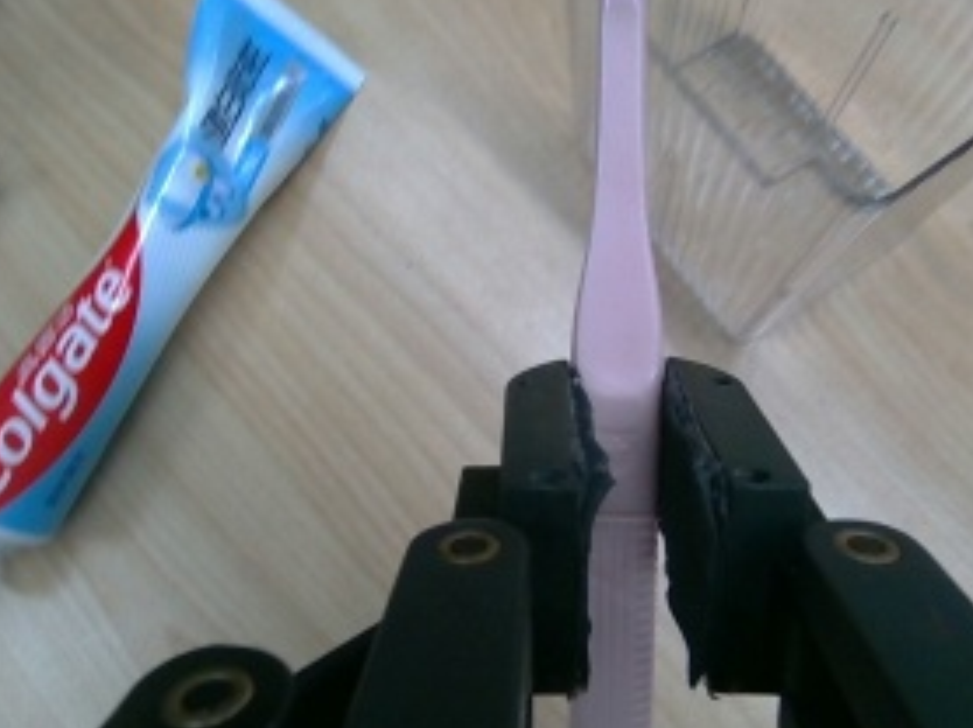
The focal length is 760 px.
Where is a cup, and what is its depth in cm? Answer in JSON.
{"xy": [862, 103], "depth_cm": 25.8}
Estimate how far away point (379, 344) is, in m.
0.253
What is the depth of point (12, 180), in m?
0.273
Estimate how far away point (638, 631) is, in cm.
9.8
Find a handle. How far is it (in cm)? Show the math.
Position in the image: (617, 337)
Opposite edges: (575, 381), (659, 381)
Apparent span = 659 − 575 = 84 px
Actual span ≈ 1.0 cm
Depth = focal length × actual span / apparent span = 760 × 1.0 / 84 = 9.0 cm
